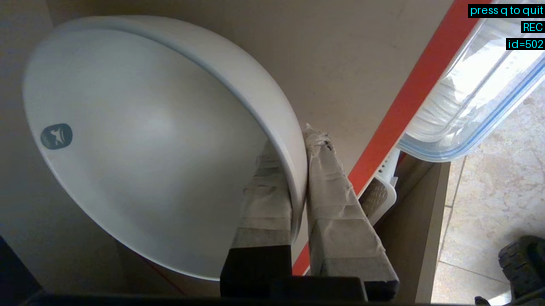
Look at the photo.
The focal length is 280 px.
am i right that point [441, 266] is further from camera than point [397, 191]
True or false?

True.

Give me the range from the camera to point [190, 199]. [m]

0.156

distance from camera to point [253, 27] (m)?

0.129

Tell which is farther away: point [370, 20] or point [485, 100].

point [485, 100]

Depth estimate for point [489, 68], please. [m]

0.249

